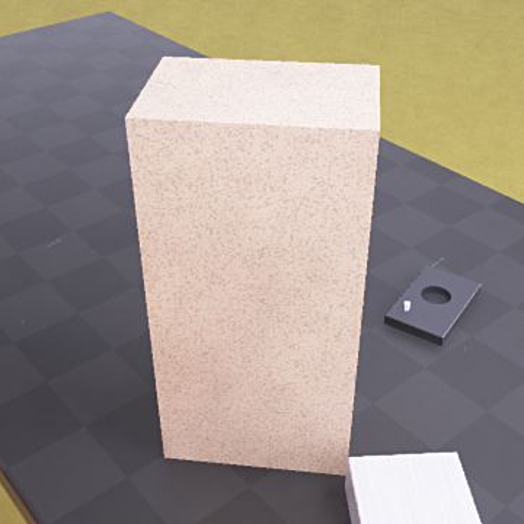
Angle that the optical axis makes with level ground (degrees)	36
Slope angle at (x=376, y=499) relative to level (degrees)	0
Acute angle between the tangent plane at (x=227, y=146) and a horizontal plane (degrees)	90
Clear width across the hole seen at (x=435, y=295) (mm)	26
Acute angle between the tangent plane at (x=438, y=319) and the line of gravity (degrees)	90
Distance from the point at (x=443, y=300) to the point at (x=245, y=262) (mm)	301
